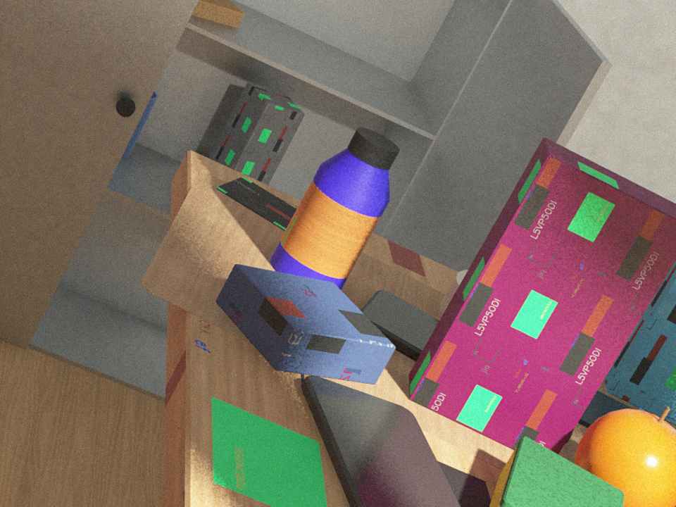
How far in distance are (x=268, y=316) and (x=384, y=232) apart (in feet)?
5.907

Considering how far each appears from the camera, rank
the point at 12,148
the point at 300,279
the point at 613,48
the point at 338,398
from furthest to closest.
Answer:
the point at 613,48
the point at 12,148
the point at 300,279
the point at 338,398

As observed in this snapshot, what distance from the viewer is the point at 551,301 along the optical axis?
1.114 meters

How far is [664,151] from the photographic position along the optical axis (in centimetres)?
408.2

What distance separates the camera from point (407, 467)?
1026 mm

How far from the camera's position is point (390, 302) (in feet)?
4.098

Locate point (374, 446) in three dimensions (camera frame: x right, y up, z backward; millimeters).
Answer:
(20, -103, -1031)

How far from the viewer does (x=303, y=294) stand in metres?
1.126

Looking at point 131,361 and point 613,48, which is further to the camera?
point 613,48

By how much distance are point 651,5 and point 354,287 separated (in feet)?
9.213

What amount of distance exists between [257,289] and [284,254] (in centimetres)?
12.1

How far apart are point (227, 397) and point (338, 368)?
107 millimetres

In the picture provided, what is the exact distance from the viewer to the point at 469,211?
102.58 inches

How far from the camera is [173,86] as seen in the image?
3031 mm

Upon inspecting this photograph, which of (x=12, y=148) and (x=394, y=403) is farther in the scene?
(x=12, y=148)

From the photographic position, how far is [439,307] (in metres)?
1.315

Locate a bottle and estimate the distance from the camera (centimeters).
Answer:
(339, 211), 119.9 centimeters

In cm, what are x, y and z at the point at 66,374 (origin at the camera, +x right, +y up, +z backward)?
(-40.2, -18.0, -287.8)
